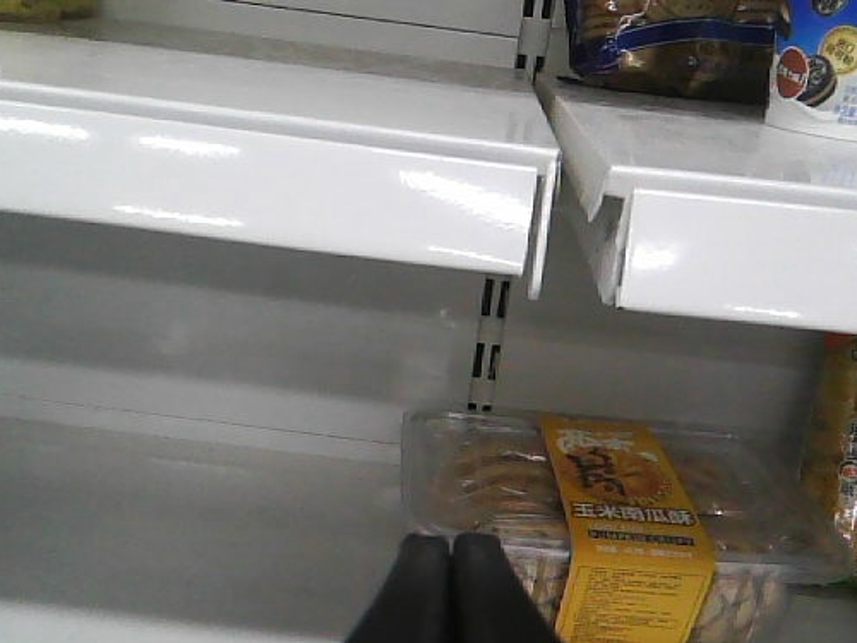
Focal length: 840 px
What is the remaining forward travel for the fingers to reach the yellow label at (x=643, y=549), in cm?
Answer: 26.4 cm
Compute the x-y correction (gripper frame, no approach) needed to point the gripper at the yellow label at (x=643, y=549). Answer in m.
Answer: 0.098 m to the right; 0.159 m down
